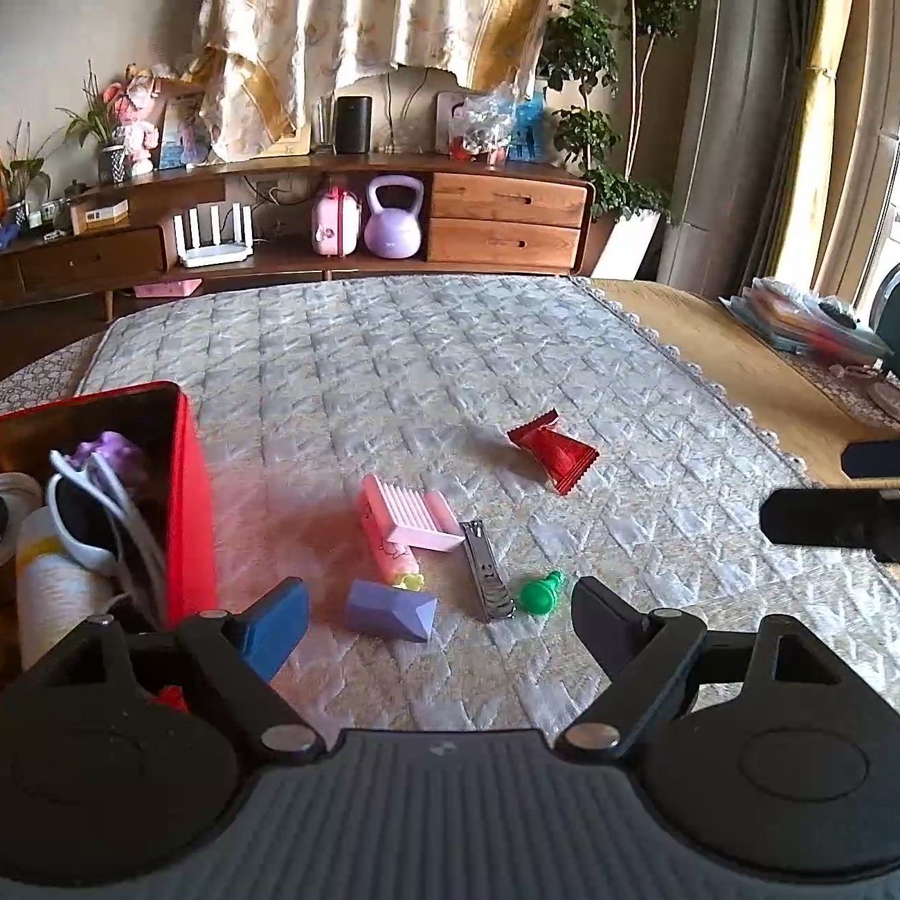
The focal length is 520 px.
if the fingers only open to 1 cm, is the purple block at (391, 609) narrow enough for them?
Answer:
no
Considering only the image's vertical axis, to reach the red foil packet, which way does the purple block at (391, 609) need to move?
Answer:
up
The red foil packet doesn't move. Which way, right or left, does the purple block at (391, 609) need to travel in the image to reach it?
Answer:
right
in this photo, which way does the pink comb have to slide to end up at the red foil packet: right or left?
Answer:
right
